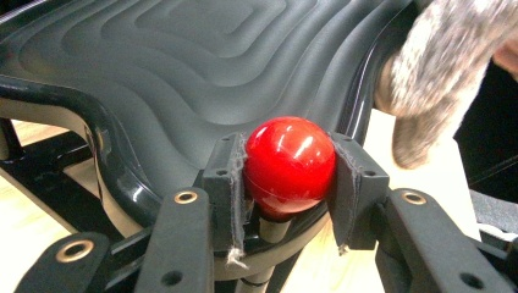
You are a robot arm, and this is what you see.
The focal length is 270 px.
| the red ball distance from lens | 8.2 centimeters |
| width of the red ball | 3.0 centimeters |
